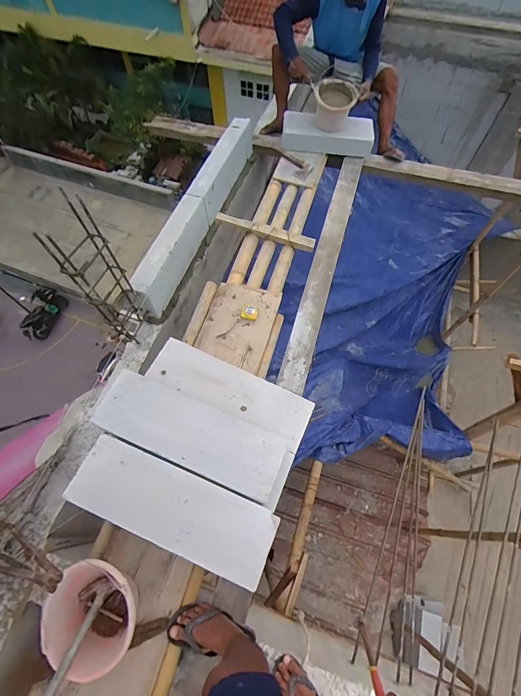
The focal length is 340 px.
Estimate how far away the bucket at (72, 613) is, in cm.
91.2
